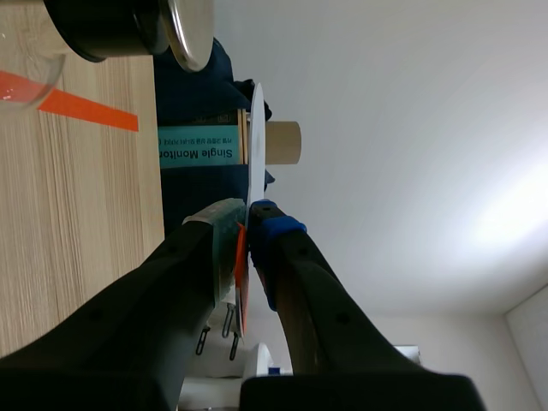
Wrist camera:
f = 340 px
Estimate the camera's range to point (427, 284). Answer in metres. It's about 1.956 m away.
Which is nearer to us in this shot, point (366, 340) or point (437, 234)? Pretty sure it's point (366, 340).
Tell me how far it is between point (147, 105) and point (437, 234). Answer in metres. Best guess: 1.493 m.
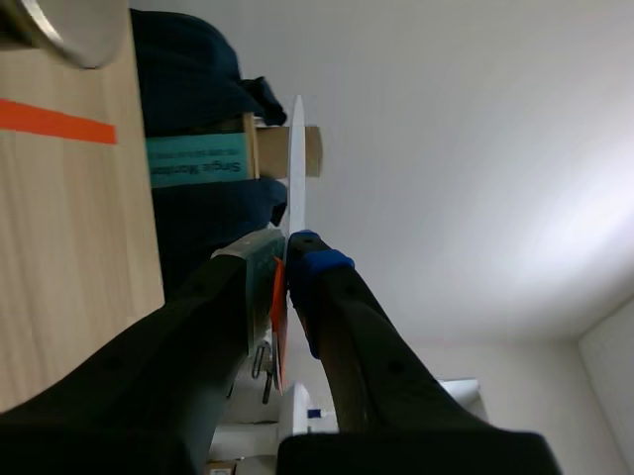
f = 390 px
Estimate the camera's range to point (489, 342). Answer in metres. It's about 2.290 m away.
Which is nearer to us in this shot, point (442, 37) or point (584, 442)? Pretty sure it's point (442, 37).
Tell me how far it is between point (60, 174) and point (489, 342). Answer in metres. Best guess: 2.421 m.
